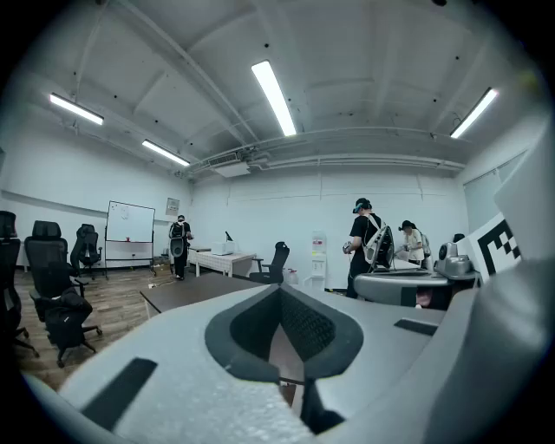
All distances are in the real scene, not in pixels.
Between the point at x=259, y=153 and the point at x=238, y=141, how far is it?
71 centimeters
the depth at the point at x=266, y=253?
305 centimeters
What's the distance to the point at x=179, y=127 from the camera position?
220 centimeters
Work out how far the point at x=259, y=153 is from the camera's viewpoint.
287 centimeters
